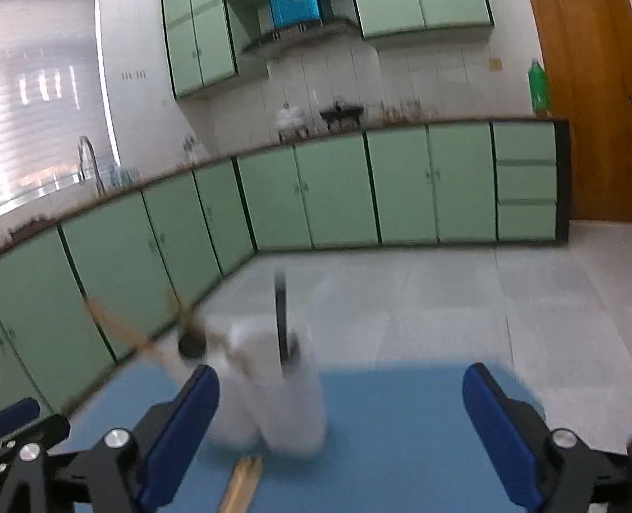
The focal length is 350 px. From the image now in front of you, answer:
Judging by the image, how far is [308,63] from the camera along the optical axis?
2.37 m

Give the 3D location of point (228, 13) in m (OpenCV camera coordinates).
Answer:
(-0.673, -1.787, 2.008)

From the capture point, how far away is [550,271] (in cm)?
150.2

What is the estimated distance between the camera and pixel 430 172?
6.134 ft

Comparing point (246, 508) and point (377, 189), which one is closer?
point (246, 508)

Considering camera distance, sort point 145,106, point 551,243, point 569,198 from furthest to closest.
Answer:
point 145,106
point 551,243
point 569,198

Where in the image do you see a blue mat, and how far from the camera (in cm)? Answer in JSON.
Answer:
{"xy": [397, 500], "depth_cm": 24.0}

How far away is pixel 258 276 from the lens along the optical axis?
2.21m

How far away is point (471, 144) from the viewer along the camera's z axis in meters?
1.71

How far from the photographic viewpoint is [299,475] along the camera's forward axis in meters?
0.29

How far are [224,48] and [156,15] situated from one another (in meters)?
0.82

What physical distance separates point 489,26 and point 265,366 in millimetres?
2129

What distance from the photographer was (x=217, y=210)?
2.17 m

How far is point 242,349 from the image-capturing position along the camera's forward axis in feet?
1.03

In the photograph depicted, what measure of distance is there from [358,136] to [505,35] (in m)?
1.33

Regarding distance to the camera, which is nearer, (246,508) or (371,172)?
(246,508)

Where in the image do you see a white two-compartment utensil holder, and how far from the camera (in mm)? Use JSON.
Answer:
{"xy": [279, 400], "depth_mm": 283}

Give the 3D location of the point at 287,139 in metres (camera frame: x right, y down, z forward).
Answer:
(-0.205, -0.822, 2.321)

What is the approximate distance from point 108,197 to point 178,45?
5.312ft
